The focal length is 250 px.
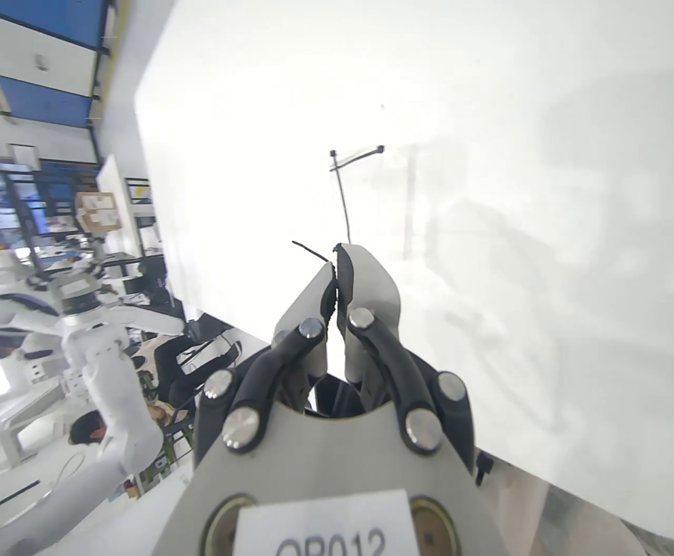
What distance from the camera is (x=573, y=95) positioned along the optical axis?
13.4 cm

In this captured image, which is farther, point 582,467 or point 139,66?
point 139,66

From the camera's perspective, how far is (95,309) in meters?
0.523

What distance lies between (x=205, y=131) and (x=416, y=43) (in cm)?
38.0

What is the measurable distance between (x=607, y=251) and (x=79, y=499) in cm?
94.0

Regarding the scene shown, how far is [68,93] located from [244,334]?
3.991 m

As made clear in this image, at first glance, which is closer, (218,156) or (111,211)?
(218,156)

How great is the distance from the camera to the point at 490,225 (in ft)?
0.559

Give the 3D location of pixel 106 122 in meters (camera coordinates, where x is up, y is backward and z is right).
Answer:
(2.015, -3.288, -3.319)

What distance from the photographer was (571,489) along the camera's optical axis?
166mm

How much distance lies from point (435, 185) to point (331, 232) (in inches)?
4.64

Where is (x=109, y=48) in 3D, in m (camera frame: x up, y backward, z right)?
(2.354, -2.506, -2.508)

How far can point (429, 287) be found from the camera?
0.207m

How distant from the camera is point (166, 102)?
0.493 meters

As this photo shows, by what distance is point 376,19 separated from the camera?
0.193 metres

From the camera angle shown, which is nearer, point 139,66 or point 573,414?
point 573,414

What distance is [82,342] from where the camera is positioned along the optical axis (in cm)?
50.1

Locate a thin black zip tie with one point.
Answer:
(344, 201)
